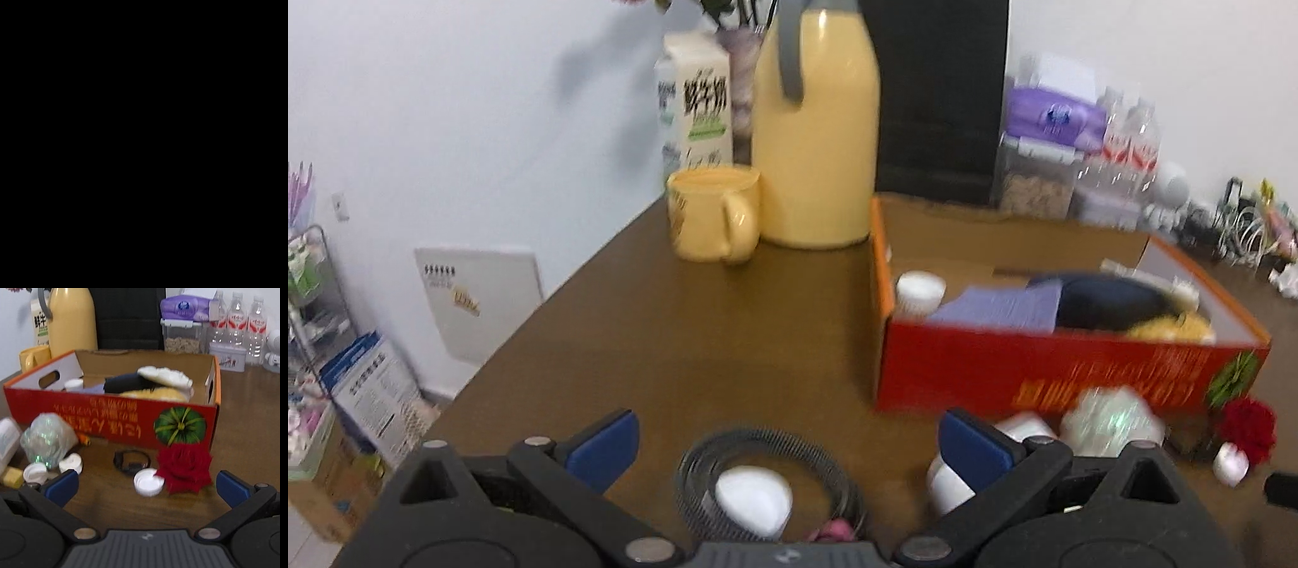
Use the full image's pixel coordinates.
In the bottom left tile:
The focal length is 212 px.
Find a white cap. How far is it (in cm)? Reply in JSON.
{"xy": [148, 482], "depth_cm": 20.1}
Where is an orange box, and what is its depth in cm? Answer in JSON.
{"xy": [119, 421], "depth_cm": 24.8}
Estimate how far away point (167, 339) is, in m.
0.55
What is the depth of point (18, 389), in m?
0.27
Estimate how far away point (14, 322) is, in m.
0.79
